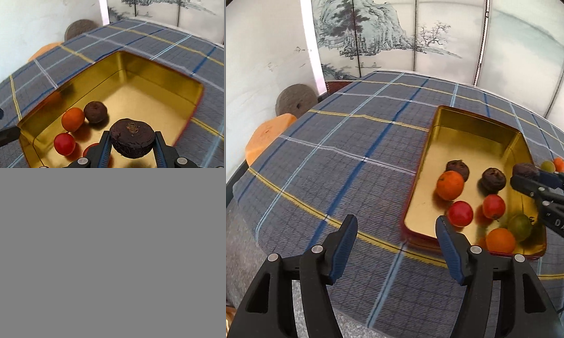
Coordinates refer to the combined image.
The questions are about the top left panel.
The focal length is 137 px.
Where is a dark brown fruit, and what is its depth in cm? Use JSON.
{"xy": [131, 140], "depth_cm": 10.1}
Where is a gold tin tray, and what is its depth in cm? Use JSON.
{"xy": [143, 86], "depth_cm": 25.0}
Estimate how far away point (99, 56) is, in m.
0.340
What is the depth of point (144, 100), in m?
0.230
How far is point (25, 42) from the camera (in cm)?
108.4
